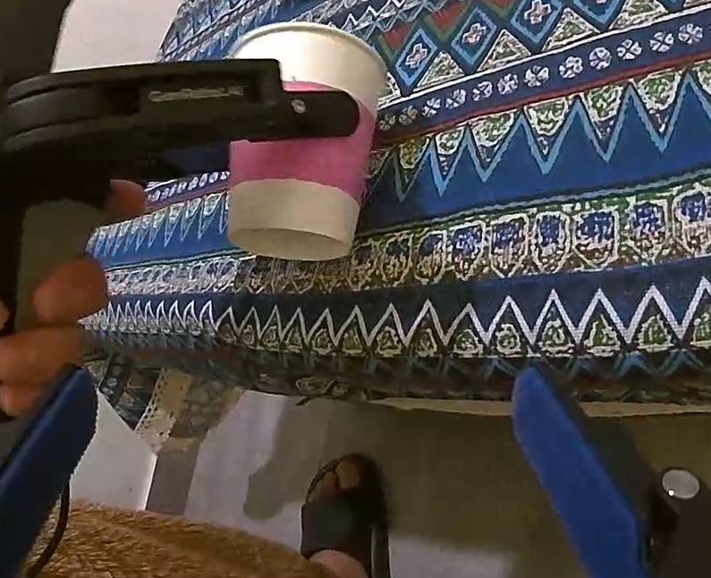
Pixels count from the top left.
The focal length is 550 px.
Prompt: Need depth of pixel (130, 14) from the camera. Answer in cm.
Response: 90.9 centimeters

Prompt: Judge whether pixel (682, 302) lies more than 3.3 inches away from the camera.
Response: yes

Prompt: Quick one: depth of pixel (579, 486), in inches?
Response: 3.5 inches

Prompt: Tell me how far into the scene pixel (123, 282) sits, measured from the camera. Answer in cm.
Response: 41.8 centimeters

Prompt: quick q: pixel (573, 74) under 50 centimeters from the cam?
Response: yes

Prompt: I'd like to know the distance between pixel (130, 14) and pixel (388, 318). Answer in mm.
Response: 976 millimeters

